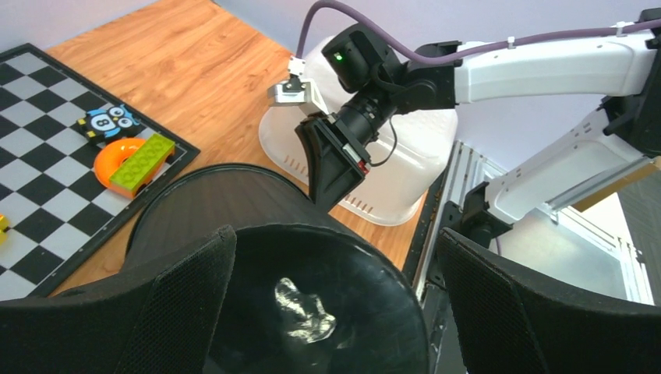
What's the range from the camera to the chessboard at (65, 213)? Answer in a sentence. The chessboard at (65, 213) appears at a camera distance of 41.7 centimetres.
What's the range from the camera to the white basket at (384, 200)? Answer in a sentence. The white basket at (384, 200) appears at a camera distance of 59.0 centimetres.
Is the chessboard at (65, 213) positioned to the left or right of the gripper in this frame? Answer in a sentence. In this image, the chessboard at (65, 213) sits on the gripper's left.
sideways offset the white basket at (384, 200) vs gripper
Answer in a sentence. The left-right offset of the white basket at (384, 200) with respect to the end effector is 8.0 centimetres to the right.
